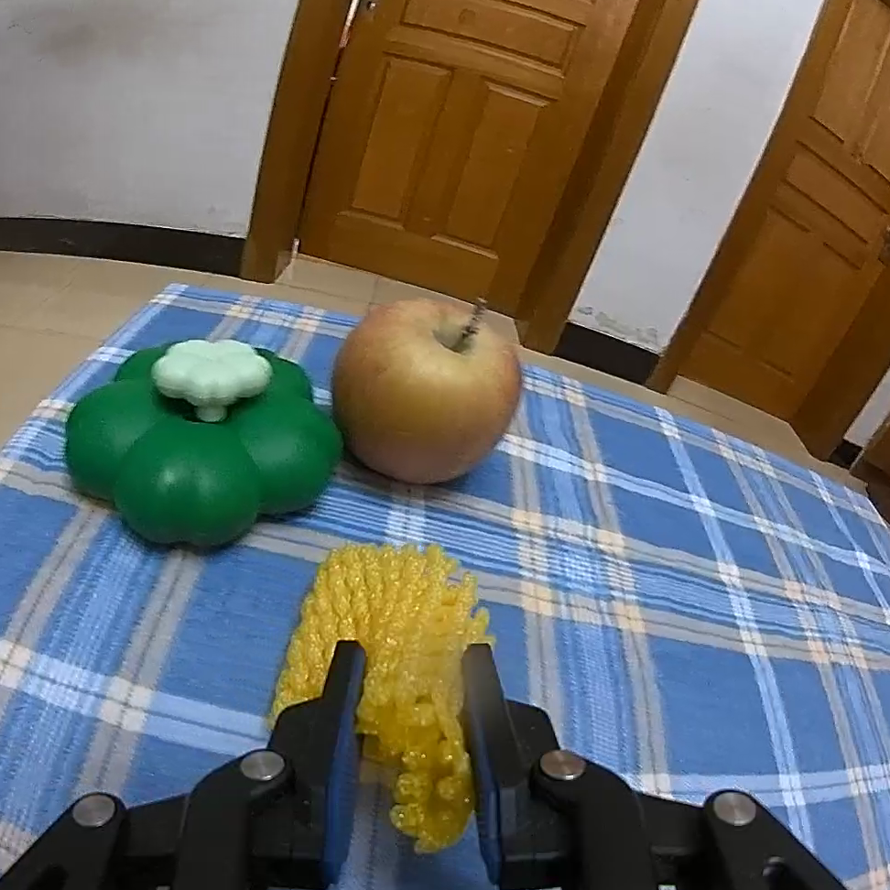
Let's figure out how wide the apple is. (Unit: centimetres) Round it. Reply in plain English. The apple has a width of 6 centimetres.
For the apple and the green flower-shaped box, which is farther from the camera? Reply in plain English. Of the apple and the green flower-shaped box, the more distant from the viewpoint is the apple.
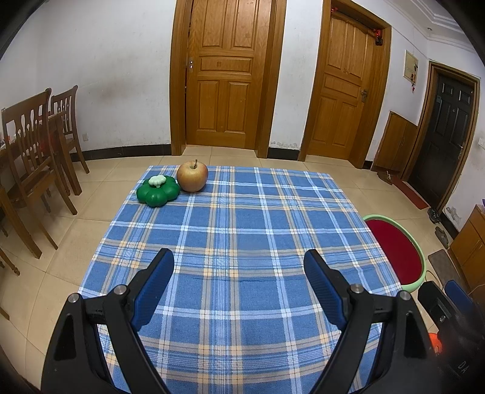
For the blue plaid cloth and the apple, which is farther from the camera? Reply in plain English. Of the blue plaid cloth and the apple, the more distant from the viewpoint is the apple.
